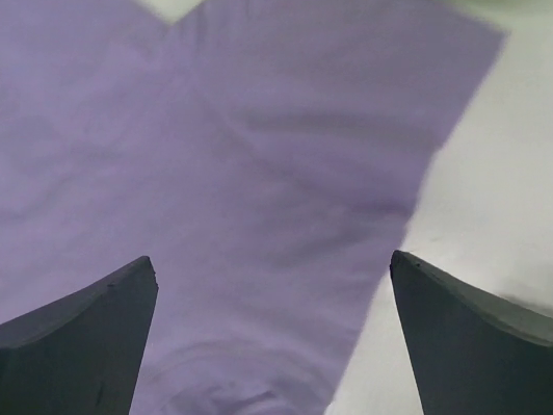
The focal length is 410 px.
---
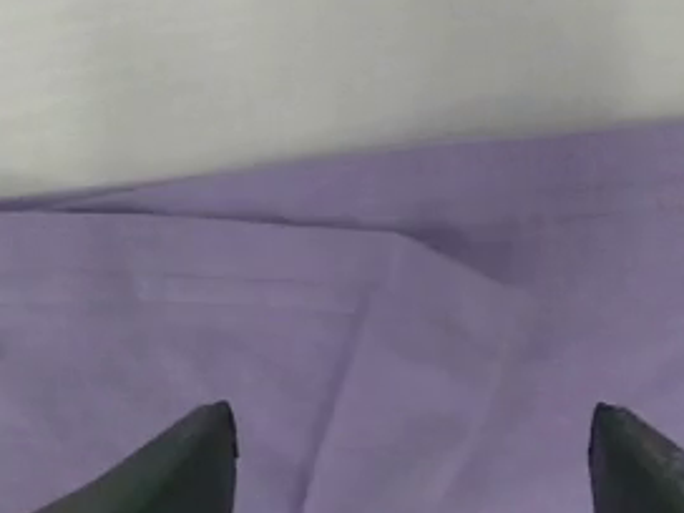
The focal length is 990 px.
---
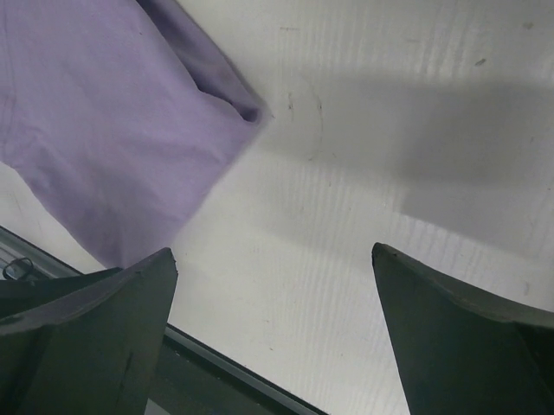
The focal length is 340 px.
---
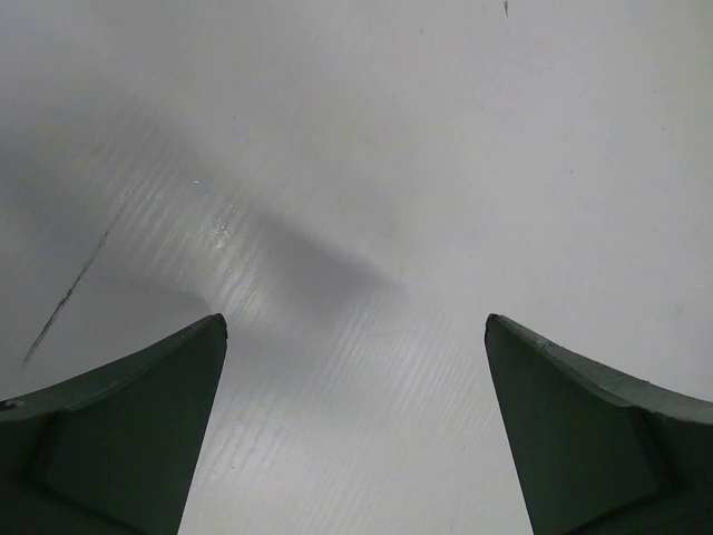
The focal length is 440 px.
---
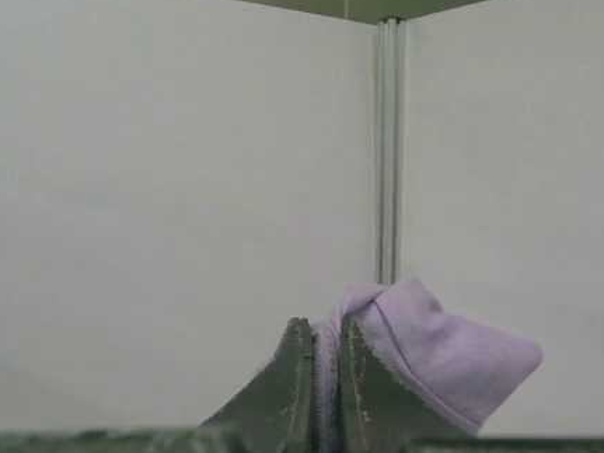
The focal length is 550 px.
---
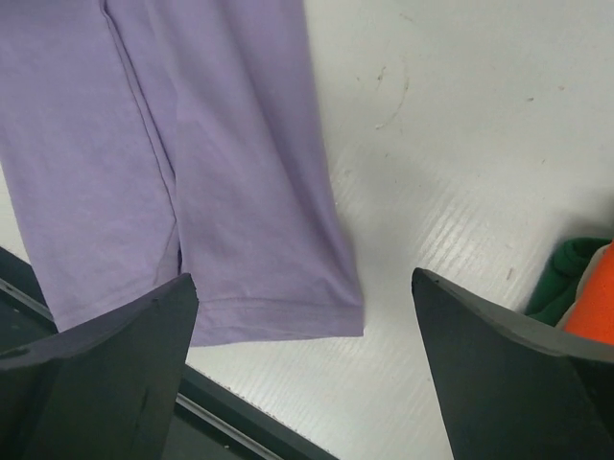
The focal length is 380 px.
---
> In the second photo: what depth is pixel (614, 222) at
I'd estimate 21.9 cm.
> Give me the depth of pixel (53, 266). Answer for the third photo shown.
I'd say 44.2 cm.
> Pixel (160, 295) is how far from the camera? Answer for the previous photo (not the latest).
Approximately 63.0 cm.
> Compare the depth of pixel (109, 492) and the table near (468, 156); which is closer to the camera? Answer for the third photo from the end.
Pixel (109, 492) is in front.
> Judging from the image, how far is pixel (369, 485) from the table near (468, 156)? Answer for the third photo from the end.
Roughly 15.7 cm in a straight line.
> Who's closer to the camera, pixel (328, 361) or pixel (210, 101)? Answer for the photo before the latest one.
It looks like pixel (328, 361) is nearer.
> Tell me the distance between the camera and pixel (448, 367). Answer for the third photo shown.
Maybe 8.5 cm.
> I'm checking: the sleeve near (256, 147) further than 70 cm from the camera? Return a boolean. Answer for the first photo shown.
False
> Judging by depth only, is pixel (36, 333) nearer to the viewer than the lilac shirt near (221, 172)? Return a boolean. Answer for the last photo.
False
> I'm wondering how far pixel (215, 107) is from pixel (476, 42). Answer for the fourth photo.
Straight line: 12.1 cm.
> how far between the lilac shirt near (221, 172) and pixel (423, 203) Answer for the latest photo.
approx 12.8 cm
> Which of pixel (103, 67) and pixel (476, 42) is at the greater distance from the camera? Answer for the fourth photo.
It would be pixel (476, 42).
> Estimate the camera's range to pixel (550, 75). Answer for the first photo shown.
26.8 cm or so.
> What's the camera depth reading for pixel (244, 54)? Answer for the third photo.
Pixel (244, 54) sits about 17.9 cm away.
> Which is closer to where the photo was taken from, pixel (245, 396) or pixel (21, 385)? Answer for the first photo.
That's pixel (21, 385).
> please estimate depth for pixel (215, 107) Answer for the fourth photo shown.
The depth is 15.4 cm.
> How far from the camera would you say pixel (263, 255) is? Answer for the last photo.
24.3 cm or so.
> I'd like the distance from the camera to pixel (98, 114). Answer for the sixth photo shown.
It's about 24.7 cm away.
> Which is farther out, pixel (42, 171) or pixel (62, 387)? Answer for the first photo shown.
That would be pixel (42, 171).
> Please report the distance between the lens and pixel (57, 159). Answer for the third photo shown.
31.9 cm, roughly.
